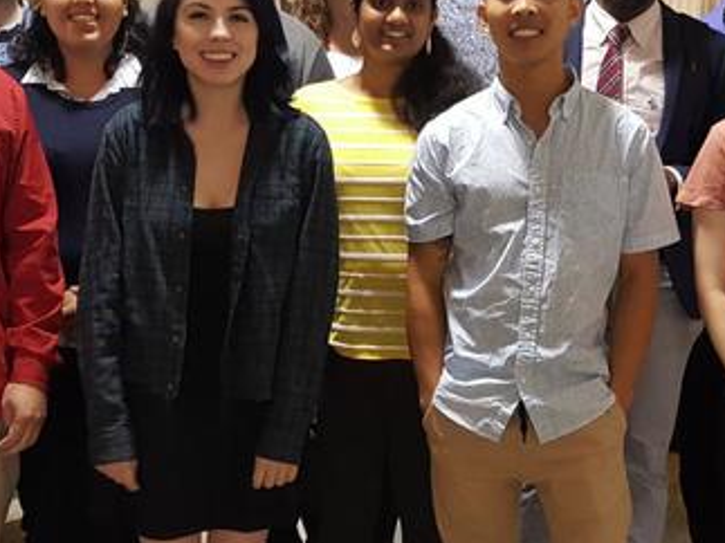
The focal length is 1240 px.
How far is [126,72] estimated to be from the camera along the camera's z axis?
8.21 feet

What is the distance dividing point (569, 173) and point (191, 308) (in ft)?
2.25

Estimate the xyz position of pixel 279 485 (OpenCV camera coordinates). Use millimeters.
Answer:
(-148, 380, 2197)

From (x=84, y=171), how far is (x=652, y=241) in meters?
1.09

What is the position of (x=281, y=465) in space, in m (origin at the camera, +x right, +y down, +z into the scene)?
(-0.14, 0.34, 2.16)

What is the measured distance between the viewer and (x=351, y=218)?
2.34 meters

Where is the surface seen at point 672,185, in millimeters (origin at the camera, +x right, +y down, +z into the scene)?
(624, -175, 2501)

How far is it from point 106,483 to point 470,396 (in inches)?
28.0

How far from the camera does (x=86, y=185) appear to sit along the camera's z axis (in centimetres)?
242

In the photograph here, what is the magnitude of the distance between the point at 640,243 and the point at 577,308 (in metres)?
0.16

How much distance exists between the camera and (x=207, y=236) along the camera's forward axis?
7.02 ft

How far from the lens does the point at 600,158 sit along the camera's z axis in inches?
82.6

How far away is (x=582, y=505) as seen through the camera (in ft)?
7.00

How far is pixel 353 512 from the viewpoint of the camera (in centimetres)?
243

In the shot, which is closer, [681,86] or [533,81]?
[533,81]

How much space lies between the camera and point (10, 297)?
7.15 feet

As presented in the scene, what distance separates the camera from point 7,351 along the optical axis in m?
2.17

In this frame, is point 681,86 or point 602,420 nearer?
point 602,420

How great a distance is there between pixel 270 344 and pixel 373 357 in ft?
0.95

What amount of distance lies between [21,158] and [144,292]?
33 centimetres

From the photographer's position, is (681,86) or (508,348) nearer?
(508,348)
